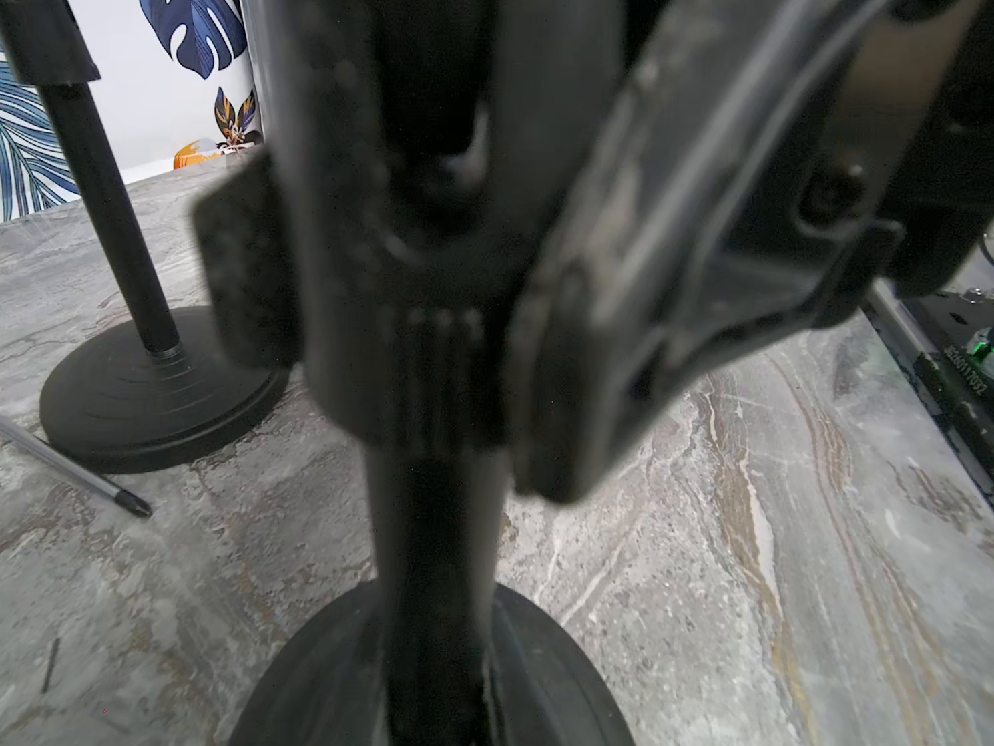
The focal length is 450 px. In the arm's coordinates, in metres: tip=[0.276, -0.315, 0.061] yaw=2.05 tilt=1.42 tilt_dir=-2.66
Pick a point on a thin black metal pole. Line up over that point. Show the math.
Thin black metal pole: at (68, 99)
Spot straight below the gripper: (436, 731)
Offset right in the picture ≈ -0.132 m
Offset up in the picture ≈ 0.132 m
Picture right, in the arm's axes = (cos(yaw), sin(yaw)) = (cos(2.05), sin(2.05)) = (-0.461, 0.887)
Picture up, in the arm's axes = (-sin(yaw), cos(yaw)) = (-0.887, -0.461)
Move = offset right × picture right + offset up × picture up = -0.132 × (-0.461, 0.887) + 0.132 × (-0.887, -0.461) = (-0.056, -0.178) m
New position = tip + move = (0.276, -0.315) + (-0.056, -0.178) = (0.220, -0.493) m
Distance to move = √((-0.056)² + (-0.178)²) = 0.187 m
Already lined up (within 0.02 m)? 0.187 ≥ 0.02, so no
